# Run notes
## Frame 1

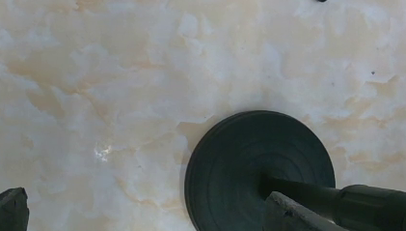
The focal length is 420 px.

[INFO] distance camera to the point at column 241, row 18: 31.4 centimeters
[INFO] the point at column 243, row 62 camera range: 31.3 centimeters
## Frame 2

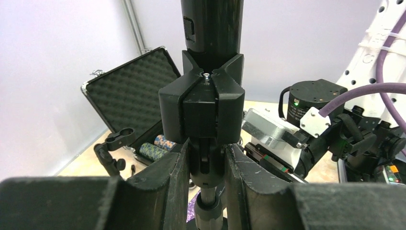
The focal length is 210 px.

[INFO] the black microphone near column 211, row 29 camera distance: 11.9 centimeters
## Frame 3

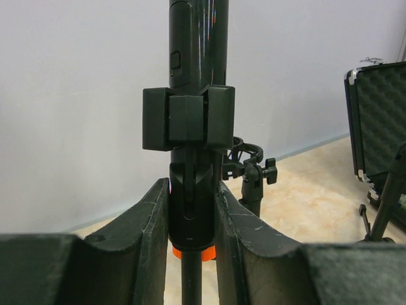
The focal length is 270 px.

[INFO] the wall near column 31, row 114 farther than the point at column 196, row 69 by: 30.1 centimeters
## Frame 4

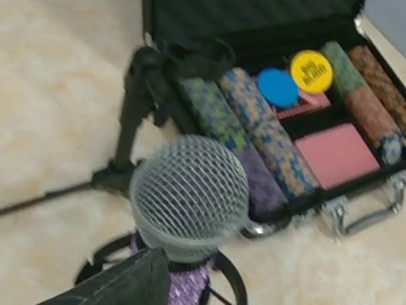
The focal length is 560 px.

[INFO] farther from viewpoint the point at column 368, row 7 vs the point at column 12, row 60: the point at column 368, row 7
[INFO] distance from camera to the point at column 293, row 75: 66.3 centimeters
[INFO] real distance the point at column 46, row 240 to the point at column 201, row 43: 22.4 centimeters
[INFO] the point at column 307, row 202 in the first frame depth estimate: 22.9 centimeters
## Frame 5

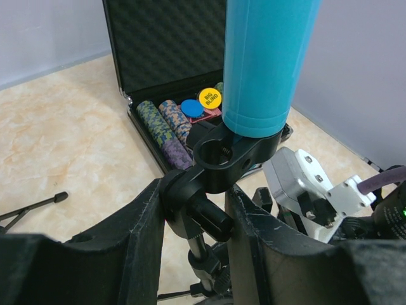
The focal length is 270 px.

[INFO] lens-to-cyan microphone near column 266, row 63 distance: 9.9 centimeters
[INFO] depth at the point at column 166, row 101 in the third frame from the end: 11.1 centimeters
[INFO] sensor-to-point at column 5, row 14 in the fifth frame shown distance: 50.0 centimeters
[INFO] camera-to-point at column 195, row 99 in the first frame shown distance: 30.1 centimeters
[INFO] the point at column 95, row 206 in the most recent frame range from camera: 44.6 centimeters
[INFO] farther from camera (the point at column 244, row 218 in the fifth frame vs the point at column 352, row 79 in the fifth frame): the point at column 352, row 79 in the fifth frame
